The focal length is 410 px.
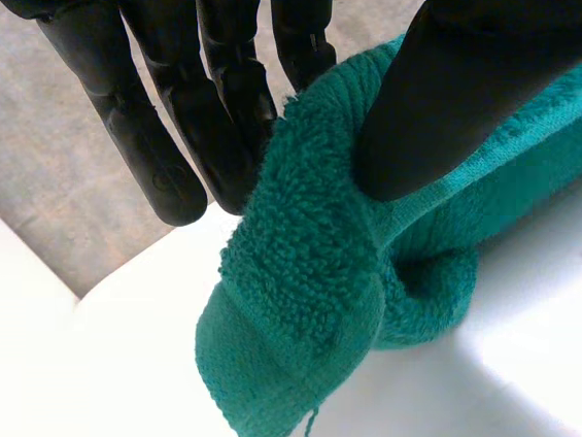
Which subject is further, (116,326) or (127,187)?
(127,187)

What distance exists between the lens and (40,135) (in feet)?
1.865

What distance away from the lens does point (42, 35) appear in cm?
53.8

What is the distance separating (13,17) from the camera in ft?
1.722

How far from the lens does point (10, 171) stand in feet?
1.874

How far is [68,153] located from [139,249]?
0.585 feet

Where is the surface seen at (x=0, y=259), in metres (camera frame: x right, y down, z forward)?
(-0.385, 0.054, 0.527)

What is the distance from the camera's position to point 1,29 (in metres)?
0.525

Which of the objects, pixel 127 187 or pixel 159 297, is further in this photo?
pixel 127 187

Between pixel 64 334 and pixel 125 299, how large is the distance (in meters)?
0.096

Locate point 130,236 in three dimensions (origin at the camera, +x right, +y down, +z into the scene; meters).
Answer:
(-0.254, 0.029, 0.635)

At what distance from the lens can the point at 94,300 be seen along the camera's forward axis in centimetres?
55.5

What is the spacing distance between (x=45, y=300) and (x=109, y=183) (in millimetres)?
187

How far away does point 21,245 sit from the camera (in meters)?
0.585

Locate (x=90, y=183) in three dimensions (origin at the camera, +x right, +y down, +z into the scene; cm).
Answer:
(-30.2, -5.2, 60.1)

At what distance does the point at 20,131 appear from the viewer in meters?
0.561

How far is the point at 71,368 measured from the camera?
43.1cm

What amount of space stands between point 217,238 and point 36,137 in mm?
304

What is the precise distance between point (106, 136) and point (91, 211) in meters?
0.118

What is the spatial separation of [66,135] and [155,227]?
183 mm
